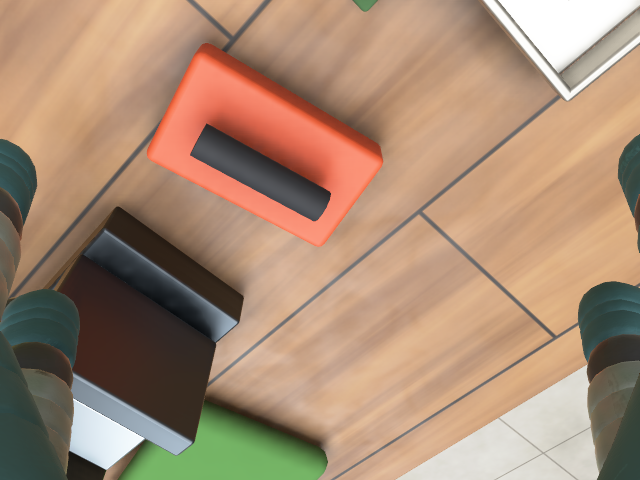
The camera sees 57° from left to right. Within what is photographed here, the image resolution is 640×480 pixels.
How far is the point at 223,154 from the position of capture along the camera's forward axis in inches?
9.97

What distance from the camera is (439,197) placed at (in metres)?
0.313

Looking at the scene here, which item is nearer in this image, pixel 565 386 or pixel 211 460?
pixel 211 460

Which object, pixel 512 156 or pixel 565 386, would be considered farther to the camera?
pixel 565 386

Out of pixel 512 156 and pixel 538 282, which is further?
pixel 538 282

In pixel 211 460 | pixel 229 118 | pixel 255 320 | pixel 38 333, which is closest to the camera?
pixel 38 333

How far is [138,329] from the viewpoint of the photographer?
297mm

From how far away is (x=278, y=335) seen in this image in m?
0.366

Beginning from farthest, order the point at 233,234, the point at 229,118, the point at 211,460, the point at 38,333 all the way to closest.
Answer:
the point at 211,460 > the point at 233,234 > the point at 229,118 > the point at 38,333

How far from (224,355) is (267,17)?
210mm

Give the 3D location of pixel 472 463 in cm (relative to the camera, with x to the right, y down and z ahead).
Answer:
(40.4, 59.2, 155.3)

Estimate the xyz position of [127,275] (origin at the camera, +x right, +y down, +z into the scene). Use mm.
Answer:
(-102, 19, 311)

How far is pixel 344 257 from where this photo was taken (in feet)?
1.096

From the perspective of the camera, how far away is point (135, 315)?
30.1 cm

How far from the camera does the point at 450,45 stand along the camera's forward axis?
270 millimetres

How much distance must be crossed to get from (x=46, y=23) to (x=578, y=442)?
1595mm

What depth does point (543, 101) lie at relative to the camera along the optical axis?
0.284 metres

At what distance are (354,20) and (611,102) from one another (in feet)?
0.432

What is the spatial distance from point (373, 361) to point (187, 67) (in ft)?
0.696

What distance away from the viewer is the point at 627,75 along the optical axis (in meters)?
0.278

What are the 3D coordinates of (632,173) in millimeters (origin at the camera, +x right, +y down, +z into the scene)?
(58, -12, 108)

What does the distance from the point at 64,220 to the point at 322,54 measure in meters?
0.168

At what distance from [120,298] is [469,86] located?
0.669 feet
